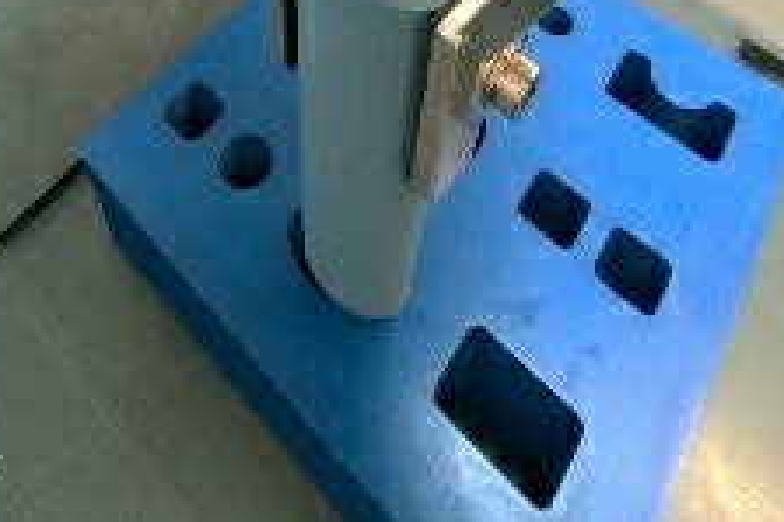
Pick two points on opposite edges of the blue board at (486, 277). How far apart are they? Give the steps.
Actual span ~ 24.6 cm
Opposite edges: (287, 443), (740, 68)
Apparent span = sqrt((740 - 287)**2 + (443 - 68)**2) = 588 px
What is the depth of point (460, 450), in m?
0.175
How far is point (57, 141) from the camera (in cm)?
28.2
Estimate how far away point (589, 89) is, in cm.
25.1
